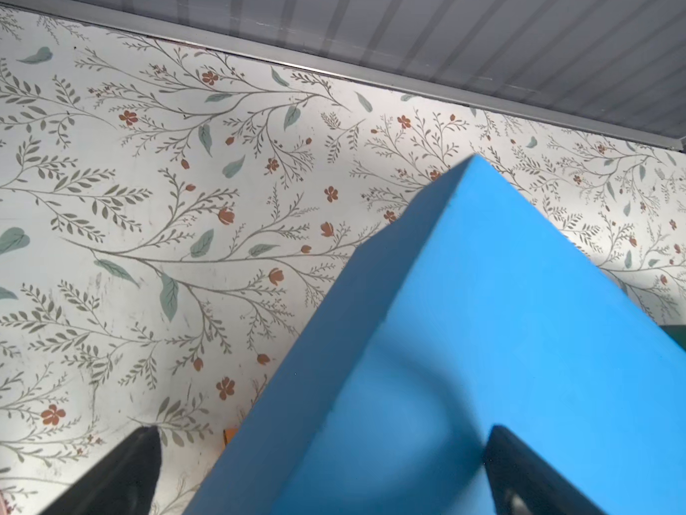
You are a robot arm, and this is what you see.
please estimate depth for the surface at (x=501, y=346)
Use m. Approximately 0.110 m
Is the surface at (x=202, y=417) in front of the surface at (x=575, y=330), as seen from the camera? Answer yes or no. No
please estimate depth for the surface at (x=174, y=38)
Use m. Approximately 0.344 m
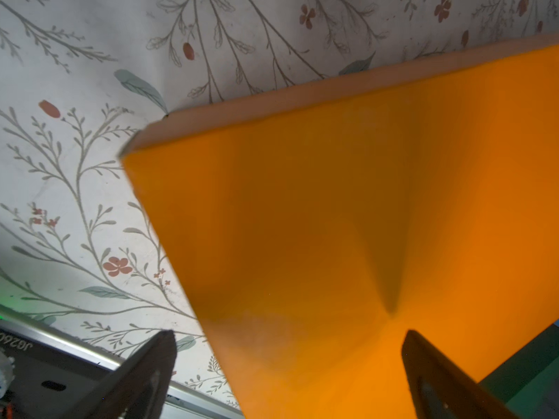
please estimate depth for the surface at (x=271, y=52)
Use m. Approximately 0.154 m
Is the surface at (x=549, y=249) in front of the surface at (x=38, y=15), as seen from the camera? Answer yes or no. No
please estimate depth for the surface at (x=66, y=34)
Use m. Approximately 0.118 m
